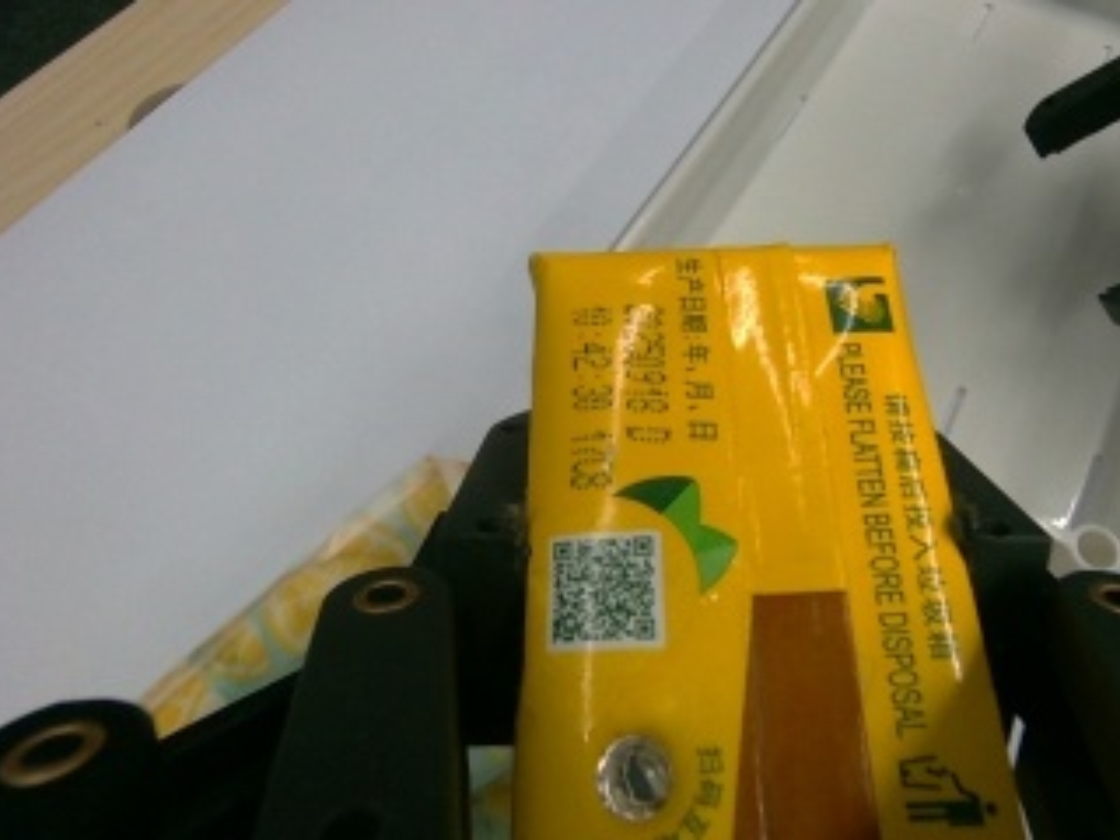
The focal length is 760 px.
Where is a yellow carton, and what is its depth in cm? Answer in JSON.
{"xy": [761, 705], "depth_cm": 7.0}
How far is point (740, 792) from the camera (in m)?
0.067
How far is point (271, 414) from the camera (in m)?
0.282
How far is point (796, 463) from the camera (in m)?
0.082
